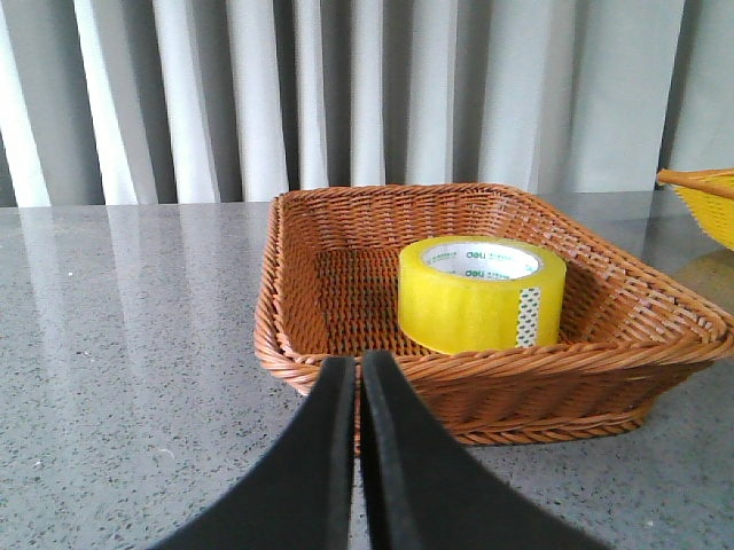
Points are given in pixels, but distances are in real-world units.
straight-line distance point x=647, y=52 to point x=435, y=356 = 66.6 centimetres
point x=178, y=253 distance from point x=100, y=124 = 26.4 centimetres
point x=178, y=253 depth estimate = 57.1 centimetres
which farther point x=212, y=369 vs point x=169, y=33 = point x=169, y=33
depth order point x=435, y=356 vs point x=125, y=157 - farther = point x=125, y=157
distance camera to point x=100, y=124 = 71.7 centimetres
